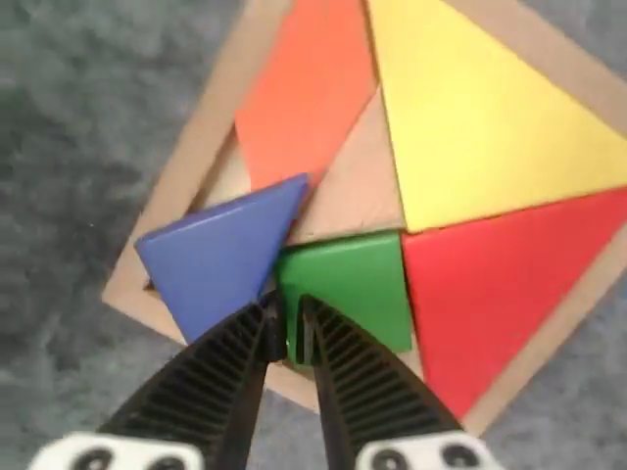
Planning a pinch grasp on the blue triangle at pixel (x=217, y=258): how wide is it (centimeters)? about 2.4 cm
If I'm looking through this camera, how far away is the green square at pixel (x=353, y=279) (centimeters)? about 11.8 cm
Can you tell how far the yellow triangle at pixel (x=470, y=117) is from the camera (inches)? about 4.3 in
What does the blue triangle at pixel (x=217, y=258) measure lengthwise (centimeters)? about 4.0 cm
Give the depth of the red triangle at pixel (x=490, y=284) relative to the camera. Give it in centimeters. about 12.0 cm
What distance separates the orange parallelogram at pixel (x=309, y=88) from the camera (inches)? about 4.4 in
